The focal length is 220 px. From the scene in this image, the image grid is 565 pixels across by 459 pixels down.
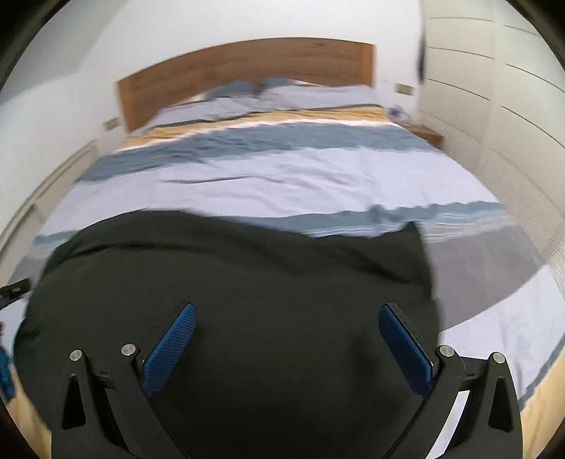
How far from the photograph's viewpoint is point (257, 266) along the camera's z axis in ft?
0.515

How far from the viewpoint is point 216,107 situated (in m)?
0.868

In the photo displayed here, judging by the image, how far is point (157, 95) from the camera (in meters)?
0.991

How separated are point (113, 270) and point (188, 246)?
75mm

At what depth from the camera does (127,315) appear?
11.3 centimetres

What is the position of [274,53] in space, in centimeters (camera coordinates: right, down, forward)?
(-7.4, -111.8, 93.9)

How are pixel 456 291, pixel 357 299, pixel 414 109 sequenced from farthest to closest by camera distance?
pixel 414 109 → pixel 456 291 → pixel 357 299

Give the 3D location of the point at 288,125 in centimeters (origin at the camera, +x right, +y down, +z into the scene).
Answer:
(0.4, -35.4, 60.2)

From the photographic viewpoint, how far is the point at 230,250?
161 mm

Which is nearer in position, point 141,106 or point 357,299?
point 357,299

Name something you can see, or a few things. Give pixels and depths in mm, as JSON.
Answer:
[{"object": "wooden headboard", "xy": [247, 67], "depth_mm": 984}]

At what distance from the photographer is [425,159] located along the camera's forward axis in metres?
0.450

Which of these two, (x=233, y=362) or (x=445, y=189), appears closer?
(x=233, y=362)

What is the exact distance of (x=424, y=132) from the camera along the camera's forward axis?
41.26 inches

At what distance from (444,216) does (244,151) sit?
1.455ft

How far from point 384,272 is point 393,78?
1.655 m

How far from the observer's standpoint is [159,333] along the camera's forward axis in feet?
0.237

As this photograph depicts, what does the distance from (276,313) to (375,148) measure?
1.601 ft
